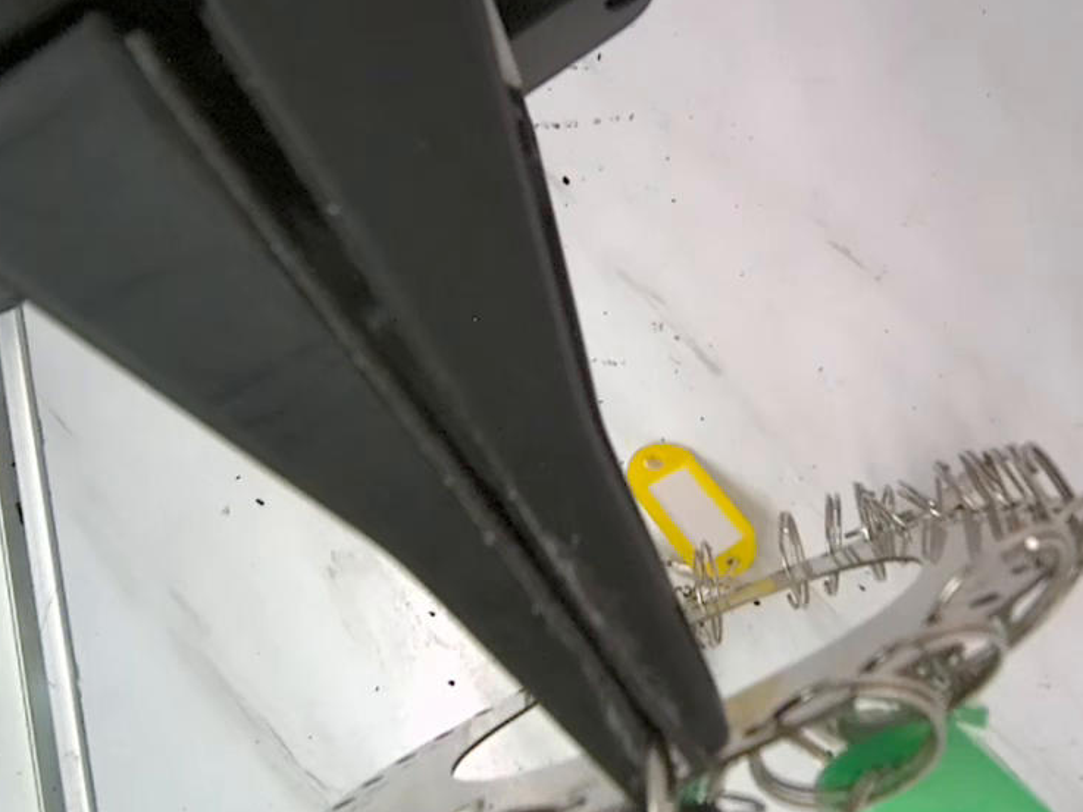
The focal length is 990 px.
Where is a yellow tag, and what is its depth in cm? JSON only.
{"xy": [670, 482], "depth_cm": 30.1}
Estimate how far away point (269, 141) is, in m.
0.079
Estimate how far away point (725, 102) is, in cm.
31.2
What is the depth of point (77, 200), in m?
0.073
